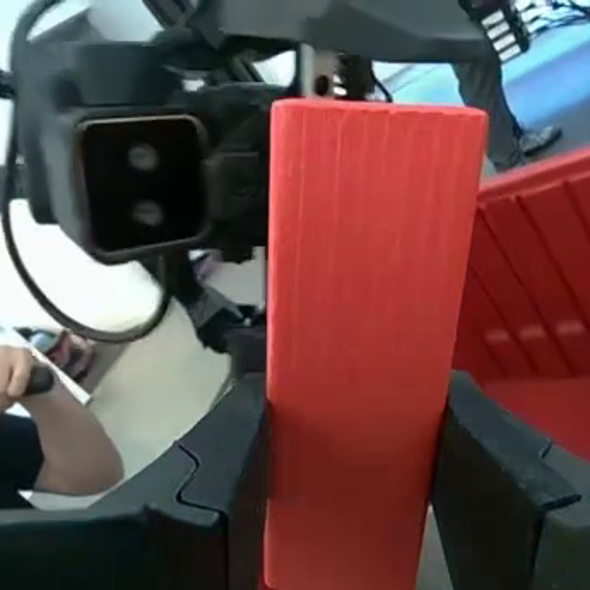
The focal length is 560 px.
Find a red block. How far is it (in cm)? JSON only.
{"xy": [377, 163], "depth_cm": 7.8}
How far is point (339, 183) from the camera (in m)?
0.079
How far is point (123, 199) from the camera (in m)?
0.169
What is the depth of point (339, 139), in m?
0.077
